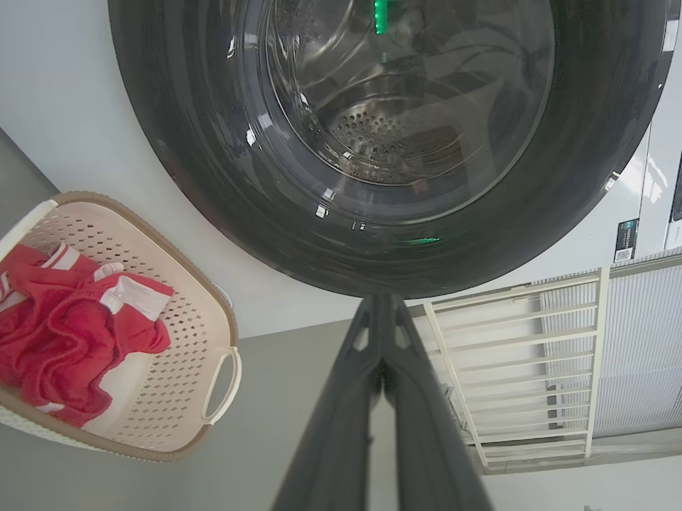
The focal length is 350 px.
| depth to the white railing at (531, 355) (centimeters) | 166.1 |
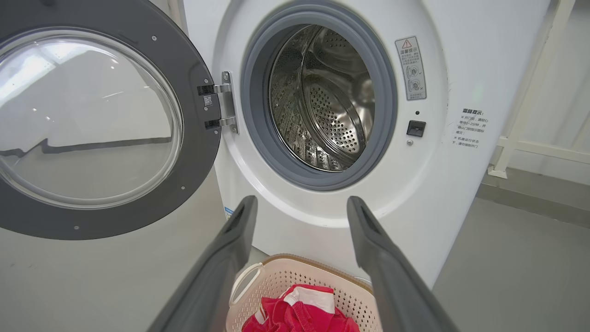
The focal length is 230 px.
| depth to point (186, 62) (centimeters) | 47.1 |
